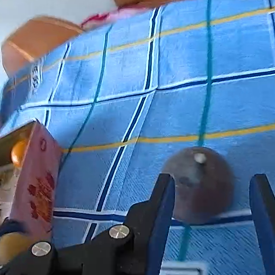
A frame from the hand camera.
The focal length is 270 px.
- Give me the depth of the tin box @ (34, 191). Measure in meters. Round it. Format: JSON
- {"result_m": 0.23}
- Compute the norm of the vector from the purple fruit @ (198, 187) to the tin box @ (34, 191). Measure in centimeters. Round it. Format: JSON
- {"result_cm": 15}
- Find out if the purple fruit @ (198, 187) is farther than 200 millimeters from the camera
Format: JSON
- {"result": false}
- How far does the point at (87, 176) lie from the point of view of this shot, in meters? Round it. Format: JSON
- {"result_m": 0.25}
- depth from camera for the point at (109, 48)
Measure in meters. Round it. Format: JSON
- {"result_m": 0.37}
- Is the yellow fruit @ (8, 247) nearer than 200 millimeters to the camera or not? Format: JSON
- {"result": true}
